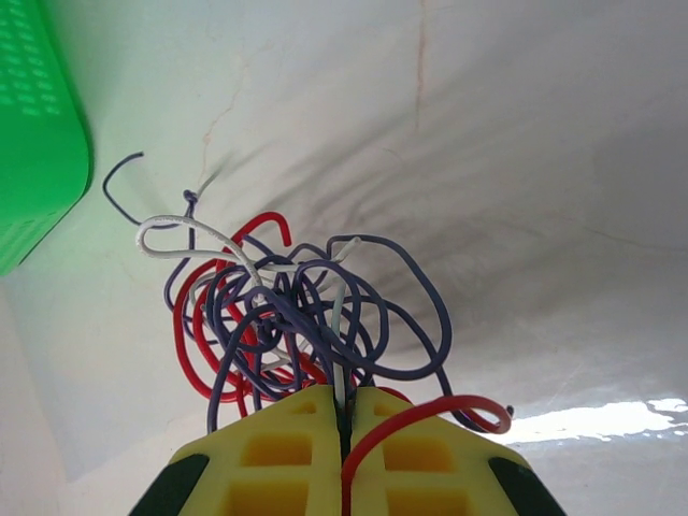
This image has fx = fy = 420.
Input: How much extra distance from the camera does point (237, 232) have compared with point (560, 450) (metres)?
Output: 0.056
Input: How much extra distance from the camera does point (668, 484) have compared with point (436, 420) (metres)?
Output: 0.037
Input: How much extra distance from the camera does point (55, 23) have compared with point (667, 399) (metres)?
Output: 0.137
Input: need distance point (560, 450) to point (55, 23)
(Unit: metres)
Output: 0.328
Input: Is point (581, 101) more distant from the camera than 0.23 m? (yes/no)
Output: no
